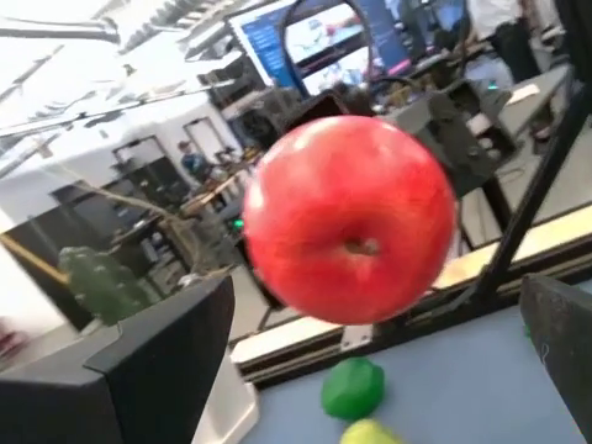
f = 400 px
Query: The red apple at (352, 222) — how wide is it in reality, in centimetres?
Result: about 7.4 cm
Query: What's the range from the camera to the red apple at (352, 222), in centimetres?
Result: about 13.0 cm
